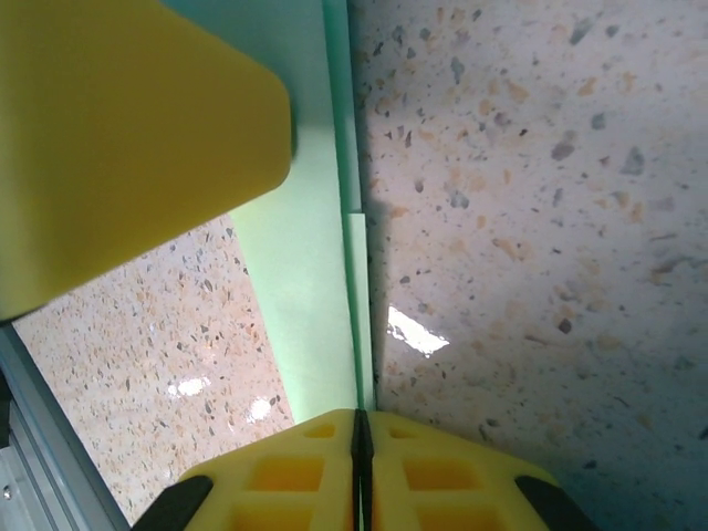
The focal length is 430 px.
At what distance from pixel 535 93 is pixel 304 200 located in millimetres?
49

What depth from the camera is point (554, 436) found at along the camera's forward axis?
0.072 meters

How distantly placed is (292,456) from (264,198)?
5.9 centimetres

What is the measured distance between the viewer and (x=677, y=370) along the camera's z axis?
0.061 m

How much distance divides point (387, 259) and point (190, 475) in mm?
53

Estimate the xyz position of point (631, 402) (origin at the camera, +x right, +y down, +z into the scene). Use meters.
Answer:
(0.042, 0.020, 0.065)

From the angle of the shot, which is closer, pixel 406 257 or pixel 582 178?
pixel 582 178

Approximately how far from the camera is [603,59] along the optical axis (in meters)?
0.063

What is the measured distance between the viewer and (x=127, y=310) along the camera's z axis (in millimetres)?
172

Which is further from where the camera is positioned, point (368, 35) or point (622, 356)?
point (368, 35)

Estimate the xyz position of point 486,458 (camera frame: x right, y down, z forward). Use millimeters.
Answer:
(20, 30, 67)

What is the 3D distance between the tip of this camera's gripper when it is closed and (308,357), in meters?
0.021

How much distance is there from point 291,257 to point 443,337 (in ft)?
0.128

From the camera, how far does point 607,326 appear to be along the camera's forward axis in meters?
0.066

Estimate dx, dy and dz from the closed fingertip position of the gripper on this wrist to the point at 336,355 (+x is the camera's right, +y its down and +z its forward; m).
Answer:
(-0.006, -0.016, 0.004)

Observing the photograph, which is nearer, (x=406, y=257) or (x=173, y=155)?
(x=173, y=155)

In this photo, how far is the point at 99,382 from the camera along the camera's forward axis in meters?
0.198

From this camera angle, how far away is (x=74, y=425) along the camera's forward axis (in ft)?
0.738

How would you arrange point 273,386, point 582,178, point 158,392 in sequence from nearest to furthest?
point 582,178
point 273,386
point 158,392

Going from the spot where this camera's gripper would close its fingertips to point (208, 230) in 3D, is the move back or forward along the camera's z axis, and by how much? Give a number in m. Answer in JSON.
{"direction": "forward", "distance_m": 0.038}

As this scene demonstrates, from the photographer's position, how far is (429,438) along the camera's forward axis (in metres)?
0.074

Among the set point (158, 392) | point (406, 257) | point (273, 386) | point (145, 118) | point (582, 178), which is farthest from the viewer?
point (158, 392)

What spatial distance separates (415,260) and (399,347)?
0.062 feet

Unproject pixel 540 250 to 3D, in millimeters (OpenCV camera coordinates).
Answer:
(30, -3, 71)

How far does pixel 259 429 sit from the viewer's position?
0.124m

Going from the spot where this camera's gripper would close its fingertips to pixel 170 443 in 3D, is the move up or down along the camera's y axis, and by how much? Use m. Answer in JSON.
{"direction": "down", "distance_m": 0.029}
